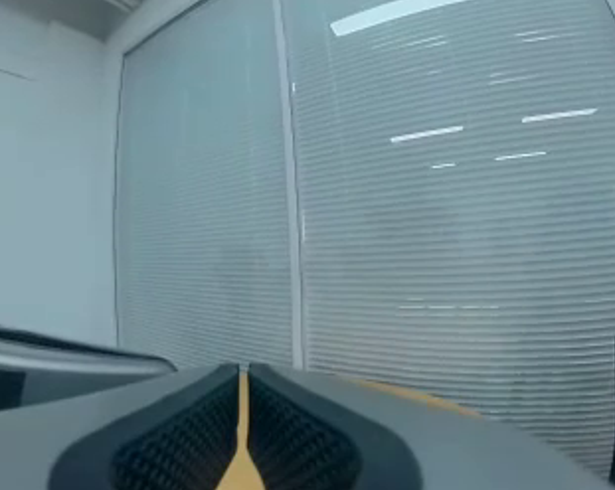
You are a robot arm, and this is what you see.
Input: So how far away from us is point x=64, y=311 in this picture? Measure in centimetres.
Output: 121.2
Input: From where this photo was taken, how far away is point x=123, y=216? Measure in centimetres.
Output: 133.9
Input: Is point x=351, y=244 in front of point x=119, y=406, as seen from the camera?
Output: nope
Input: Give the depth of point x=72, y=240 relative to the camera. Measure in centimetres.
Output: 128.6
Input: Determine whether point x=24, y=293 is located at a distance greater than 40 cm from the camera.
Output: yep
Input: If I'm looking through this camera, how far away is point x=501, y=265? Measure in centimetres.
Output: 73.8
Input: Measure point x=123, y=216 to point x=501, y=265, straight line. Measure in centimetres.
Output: 157.2
